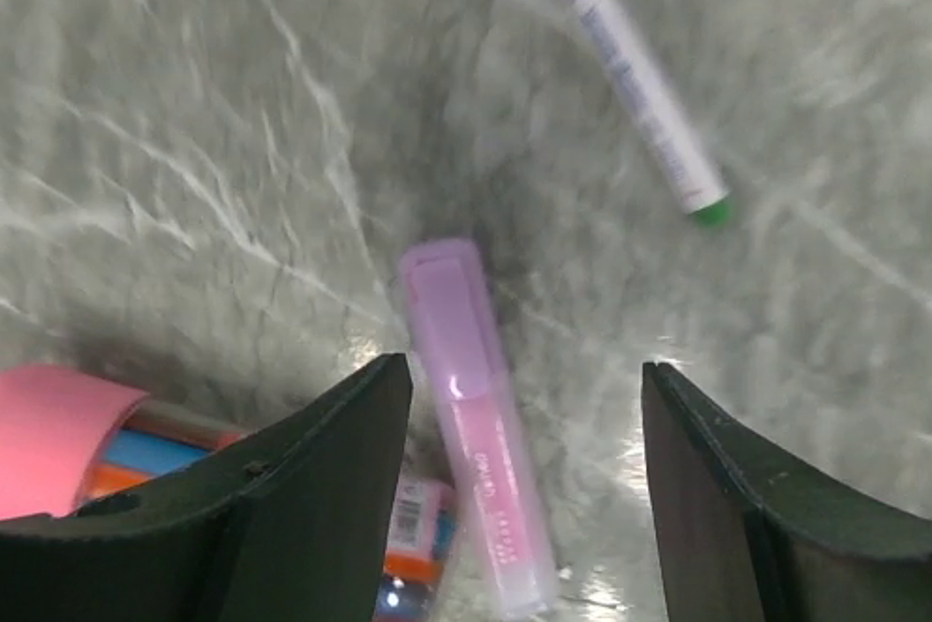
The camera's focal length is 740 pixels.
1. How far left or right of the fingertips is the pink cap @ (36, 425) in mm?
121 mm to the left
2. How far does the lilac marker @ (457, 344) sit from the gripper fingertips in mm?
64 mm
